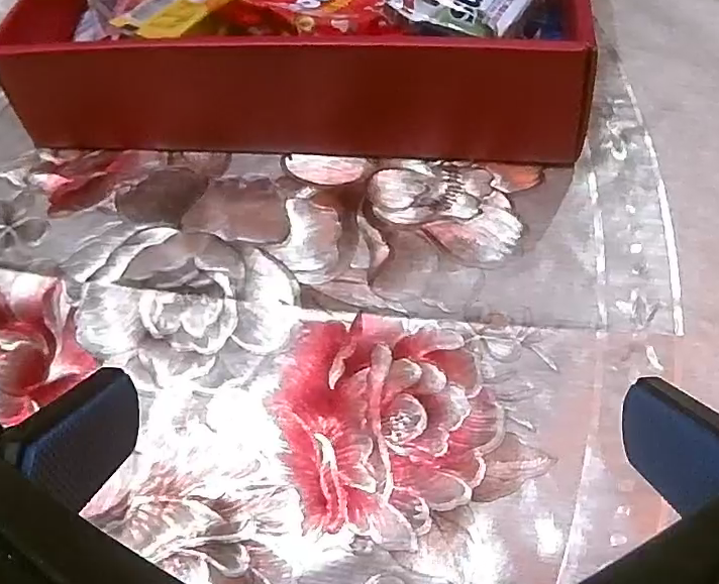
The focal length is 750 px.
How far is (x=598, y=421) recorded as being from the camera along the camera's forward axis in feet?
0.874

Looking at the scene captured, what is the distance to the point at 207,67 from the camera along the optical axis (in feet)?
1.006

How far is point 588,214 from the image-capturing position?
1.026ft

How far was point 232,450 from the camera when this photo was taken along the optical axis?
0.279 metres

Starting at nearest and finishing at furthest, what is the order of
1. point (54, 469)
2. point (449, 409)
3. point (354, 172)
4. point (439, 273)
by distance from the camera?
1. point (54, 469)
2. point (449, 409)
3. point (439, 273)
4. point (354, 172)

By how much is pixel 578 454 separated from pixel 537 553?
40 millimetres

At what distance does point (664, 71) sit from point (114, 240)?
285 millimetres

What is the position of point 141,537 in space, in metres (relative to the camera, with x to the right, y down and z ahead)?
(-0.081, 0.093, 0.263)

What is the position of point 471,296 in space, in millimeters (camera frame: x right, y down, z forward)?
(45, 2, 300)

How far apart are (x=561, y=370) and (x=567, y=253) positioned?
5.3 centimetres

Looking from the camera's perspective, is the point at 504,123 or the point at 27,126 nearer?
the point at 504,123

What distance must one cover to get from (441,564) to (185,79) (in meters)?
0.225

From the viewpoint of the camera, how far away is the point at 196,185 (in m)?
0.347

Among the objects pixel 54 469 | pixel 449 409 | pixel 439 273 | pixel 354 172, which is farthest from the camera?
pixel 354 172

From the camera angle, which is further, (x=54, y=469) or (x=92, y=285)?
(x=92, y=285)

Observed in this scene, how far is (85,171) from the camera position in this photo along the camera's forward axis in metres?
0.361

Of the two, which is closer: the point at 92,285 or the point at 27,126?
the point at 92,285

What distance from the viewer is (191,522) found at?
265 millimetres

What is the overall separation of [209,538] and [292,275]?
11.4 centimetres

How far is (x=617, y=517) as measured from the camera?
248 millimetres

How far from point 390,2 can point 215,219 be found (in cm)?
13.4

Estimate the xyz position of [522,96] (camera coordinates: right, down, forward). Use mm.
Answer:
(66, -79, 295)

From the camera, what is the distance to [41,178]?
14.32 inches
